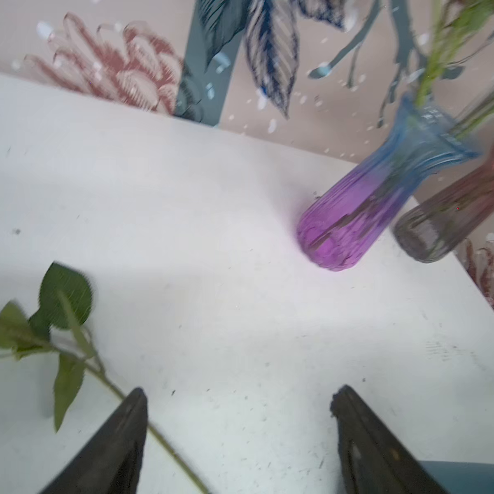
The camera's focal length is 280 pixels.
If the leaf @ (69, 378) were knocked straight sideways toward the closer of the photo's left and right edges, which edge would it head for, left or right? -> left
To measure how far the leaf is from the gripper, holding the tape's zero end at the gripper, which way would the tape run as seen from the camera, left or right? -> left
With pixel columns counted from the left edge, is the blue vase's column minus the centre column negative or positive? -> positive
In an upside-down mirrored copy of this picture, flipped only top to bottom, which half holds the blue vase: right or left? -> right
